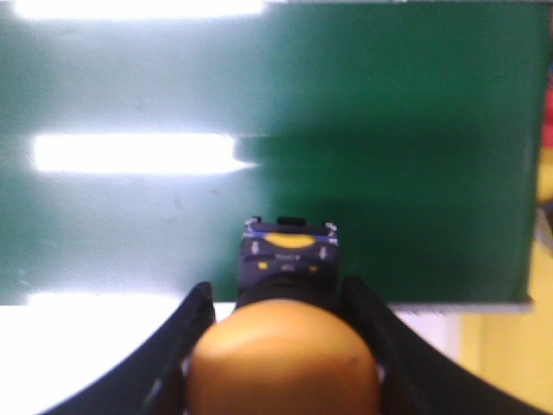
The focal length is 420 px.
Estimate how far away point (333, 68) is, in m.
0.203
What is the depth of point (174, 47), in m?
0.201
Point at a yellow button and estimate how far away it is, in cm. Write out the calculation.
Pixel: (289, 241)
Endpoints: (265, 239), (313, 242)
Span in the image = sqrt((313 - 265)**2 + (242 - 239)**2) = 48 px
True span ~ 1.4 cm
Depth = focal length * true span / span in the image = 420 * 1.4 / 48 = 12.2 cm
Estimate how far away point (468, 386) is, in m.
0.066
